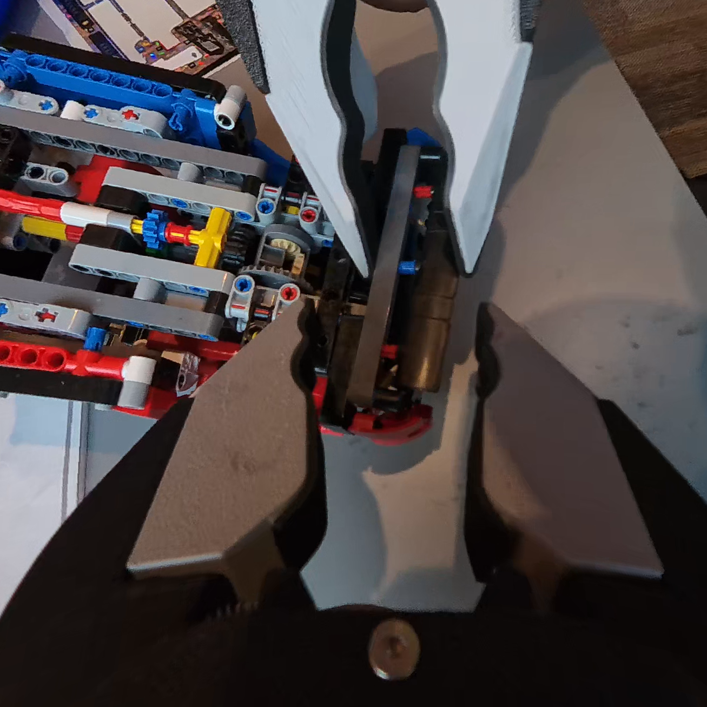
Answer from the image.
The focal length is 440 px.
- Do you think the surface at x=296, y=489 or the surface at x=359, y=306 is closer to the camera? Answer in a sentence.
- The surface at x=296, y=489 sits closer.
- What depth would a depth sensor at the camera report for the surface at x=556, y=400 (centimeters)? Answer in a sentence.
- The depth is 8.7cm.
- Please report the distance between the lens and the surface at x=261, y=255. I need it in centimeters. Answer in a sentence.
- The depth is 16.7cm.
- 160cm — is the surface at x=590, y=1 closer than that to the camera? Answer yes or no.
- yes
